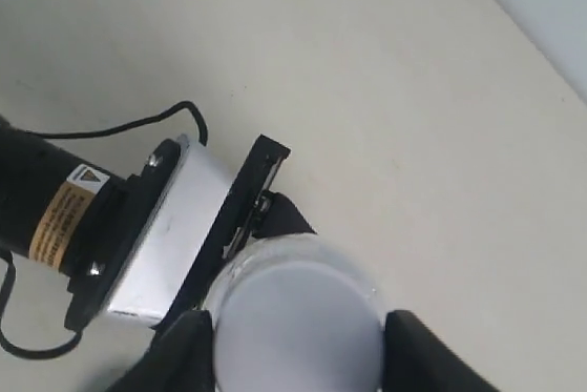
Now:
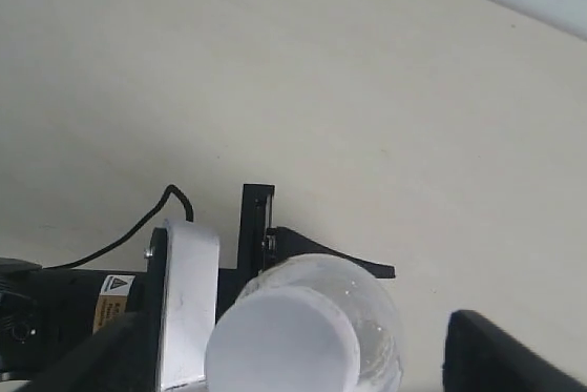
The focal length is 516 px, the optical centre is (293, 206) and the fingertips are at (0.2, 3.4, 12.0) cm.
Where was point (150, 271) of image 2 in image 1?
[142, 181]
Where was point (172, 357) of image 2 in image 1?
[135, 282]
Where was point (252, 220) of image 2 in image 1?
[254, 174]
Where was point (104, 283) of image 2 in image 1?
[75, 170]
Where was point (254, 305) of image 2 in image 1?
[293, 279]
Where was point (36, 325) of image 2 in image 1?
out of view
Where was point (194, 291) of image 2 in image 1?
[186, 222]
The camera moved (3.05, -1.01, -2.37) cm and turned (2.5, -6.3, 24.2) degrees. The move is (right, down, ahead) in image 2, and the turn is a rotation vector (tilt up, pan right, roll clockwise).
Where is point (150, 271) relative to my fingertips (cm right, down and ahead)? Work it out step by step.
In image 1: (142, 181)
Lens distortion: small
Corrected for the turn = (142, 181) rotated by (-2.5, 6.3, -24.2) degrees = (208, 254)
Disparity in x = 208 - 150 = 58 px
Pixels from centre = 208 - 293 = -85 px
Depth = (focal length * move right - pixels from centre * move ahead) / disparity = (516 * 3.05 - (-85) * (-2.37)) / 58 = (1573.8 - 201.45) / 58 = 1372.35 / 58 = 23.7 cm
Right of the camera = (x - centre x) * depth / focal length = (150 - 293) * 23.7 / 516 = -6.6 cm
Down from the camera = (y - centre y) * depth / focal length = (271 - 206) * 23.7 / 516 = 3.0 cm
From the fingertips = (right, down, depth) - fingertips = (-6.6, 3.0, 23.7) - (0.2, 3.4, 12.0) = (-6.8, -0.4, 11.7) cm
If I closed now, would that point be between the fingertips? no
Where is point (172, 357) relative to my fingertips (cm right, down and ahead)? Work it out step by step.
In image 1: (135, 282)
Lens distortion: small
Corrected for the turn = (135, 282) rotated by (-2.5, 6.3, -24.2) degrees = (241, 348)
Disparity in x = 241 - 172 = 69 px
Pixels from centre = 241 - 293 = -52 px
Depth = (focal length * move right - pixels from centre * move ahead) / disparity = (516 * 3.05 - (-52) * (-2.37)) / 69 = (1573.8 - 123.24) / 69 = 1450.56 / 69 = 21.0 cm
Right of the camera = (x - centre x) * depth / focal length = (172 - 293) * 21.0 / 516 = -4.9 cm
Down from the camera = (y - centre y) * depth / focal length = (357 - 206) * 21.0 / 516 = 6.1 cm
From the fingertips = (right, down, depth) - fingertips = (-4.9, 6.1, 21.0) - (0.2, 3.4, 12.0) = (-5.1, 2.7, 9.0) cm
If I closed now, would that point be between the fingertips? no
